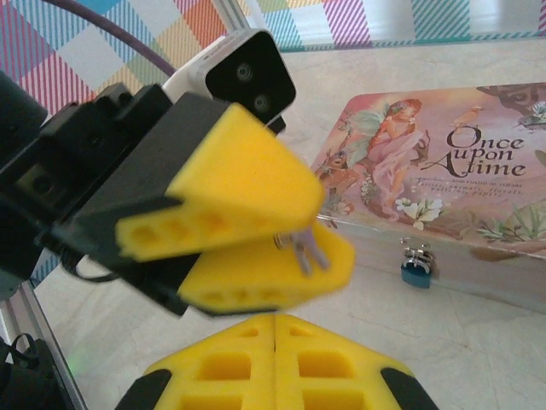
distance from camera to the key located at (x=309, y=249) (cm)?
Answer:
About 10.5 cm.
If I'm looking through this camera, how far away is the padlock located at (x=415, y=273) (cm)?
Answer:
About 28.3 cm.
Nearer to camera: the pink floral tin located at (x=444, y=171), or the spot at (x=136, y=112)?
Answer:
The spot at (x=136, y=112).
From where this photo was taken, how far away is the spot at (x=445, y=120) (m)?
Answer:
About 0.313 m.
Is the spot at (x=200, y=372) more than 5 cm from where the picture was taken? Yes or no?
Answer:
Yes.
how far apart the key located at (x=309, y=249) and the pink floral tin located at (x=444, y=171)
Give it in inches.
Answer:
About 8.9 in.
